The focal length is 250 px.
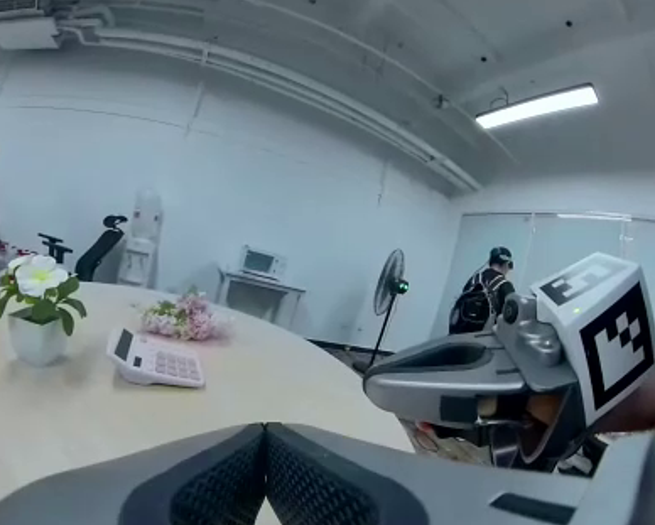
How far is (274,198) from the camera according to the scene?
9.850ft

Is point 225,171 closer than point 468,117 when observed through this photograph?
Yes

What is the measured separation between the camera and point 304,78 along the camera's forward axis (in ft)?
8.27

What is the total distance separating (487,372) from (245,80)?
11.766 ft

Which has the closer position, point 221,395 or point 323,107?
point 221,395

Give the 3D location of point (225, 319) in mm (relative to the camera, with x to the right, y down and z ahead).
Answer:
(-225, 126, 525)

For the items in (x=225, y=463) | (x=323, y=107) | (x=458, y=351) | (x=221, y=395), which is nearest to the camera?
(x=225, y=463)

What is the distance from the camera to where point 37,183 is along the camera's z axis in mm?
1631

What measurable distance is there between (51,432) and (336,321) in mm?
3528

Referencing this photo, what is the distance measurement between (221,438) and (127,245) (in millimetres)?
2747

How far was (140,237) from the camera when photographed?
214.7 centimetres

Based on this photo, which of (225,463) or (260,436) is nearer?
(225,463)

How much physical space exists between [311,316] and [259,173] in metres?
1.93

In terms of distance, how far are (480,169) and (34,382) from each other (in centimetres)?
529.0

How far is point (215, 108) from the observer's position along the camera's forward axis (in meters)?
2.58

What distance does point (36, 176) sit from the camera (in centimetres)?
161.4

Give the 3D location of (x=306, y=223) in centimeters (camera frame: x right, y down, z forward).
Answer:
(-25.4, -49.0, 322.9)

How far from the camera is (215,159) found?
2637mm

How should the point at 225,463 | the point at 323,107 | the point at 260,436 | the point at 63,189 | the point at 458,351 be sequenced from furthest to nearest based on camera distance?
the point at 323,107, the point at 63,189, the point at 458,351, the point at 260,436, the point at 225,463

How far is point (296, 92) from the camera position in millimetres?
2621

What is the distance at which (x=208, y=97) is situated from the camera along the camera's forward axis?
8.319 ft

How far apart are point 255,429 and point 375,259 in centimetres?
375.5

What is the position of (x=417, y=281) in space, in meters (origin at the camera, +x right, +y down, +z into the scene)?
(1.467, 0.277, 4.204)
